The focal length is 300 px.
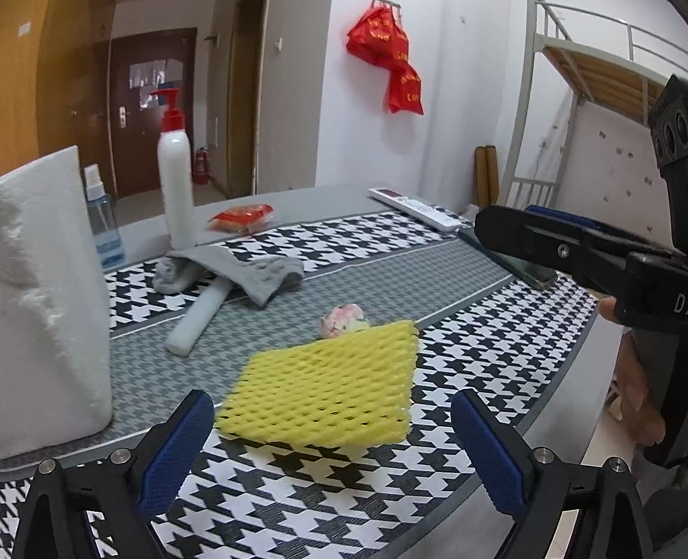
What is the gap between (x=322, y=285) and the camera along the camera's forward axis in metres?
0.298

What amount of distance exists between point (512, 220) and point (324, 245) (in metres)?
0.288

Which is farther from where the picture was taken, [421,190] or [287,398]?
[421,190]

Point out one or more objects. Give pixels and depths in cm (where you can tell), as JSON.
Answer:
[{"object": "yellow foam net", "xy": [329, 381]}, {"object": "worktop", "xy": [500, 356], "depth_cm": 23.6}]

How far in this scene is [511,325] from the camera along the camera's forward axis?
0.907 feet

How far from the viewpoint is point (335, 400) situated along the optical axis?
0.135 meters

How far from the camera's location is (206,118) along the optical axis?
3037mm

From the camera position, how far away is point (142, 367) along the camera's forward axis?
18.5 centimetres

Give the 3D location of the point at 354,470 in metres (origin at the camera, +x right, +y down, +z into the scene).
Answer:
(0.007, 0.106, 0.146)

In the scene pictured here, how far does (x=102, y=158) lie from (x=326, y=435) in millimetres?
3512

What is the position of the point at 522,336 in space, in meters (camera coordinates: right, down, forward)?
(0.181, 0.053, 0.265)

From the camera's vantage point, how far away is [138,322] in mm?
224

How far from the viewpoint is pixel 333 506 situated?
4.95 inches

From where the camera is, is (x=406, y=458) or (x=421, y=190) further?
(x=421, y=190)

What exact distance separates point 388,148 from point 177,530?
1.741 meters

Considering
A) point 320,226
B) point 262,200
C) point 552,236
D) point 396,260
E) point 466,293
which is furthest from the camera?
point 262,200

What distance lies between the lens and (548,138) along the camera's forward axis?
1728 mm

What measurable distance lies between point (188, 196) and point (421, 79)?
1675mm
